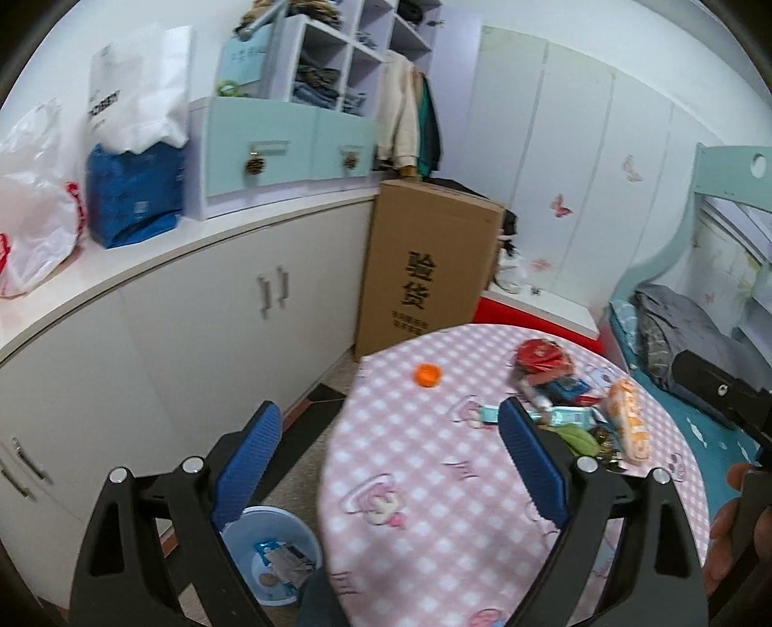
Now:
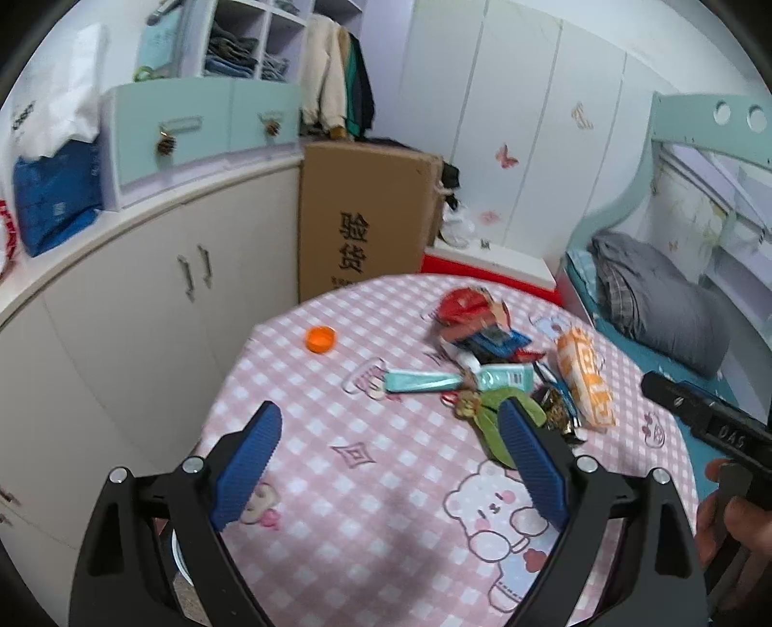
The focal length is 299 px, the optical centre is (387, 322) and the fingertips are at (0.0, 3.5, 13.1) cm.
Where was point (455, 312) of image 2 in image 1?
[536, 361]
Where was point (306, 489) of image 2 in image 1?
[426, 496]
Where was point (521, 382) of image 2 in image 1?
[580, 421]
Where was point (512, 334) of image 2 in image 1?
[579, 383]
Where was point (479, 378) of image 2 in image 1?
[551, 416]
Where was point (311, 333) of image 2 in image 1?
[420, 369]
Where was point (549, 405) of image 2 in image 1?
[601, 440]
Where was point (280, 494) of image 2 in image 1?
[405, 500]
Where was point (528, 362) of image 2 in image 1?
[586, 406]
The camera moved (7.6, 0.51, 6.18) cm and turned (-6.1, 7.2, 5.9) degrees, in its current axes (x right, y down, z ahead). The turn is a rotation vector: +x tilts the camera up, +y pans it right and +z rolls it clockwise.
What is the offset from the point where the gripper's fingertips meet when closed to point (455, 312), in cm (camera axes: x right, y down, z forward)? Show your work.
Same point in image 1: (536, 361)
Lens distortion: too large to triangulate
Estimated depth ~ 30.0 cm
Right of the camera ~ 7.0 cm
Down from the camera ~ -1.0 cm
From the fingertips = (right, down, depth) - fingertips = (7.0, -1.0, 30.0) - (0.0, 3.5, 13.1) = (7.0, -4.5, 16.9) cm
Between the fingers? no
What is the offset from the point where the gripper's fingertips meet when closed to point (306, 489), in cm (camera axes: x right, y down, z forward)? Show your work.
Same point in image 1: (426, 496)
Lens distortion: too large to triangulate
Estimated depth ~ 18.1 cm
Right of the camera ~ -5.7 cm
Down from the camera ~ 11.8 cm
From the fingertips = (right, down, depth) - fingertips = (-5.7, 11.8, 18.1) - (0.0, 3.5, 13.1) = (-5.7, 8.3, 5.0) cm
Between the fingers? no
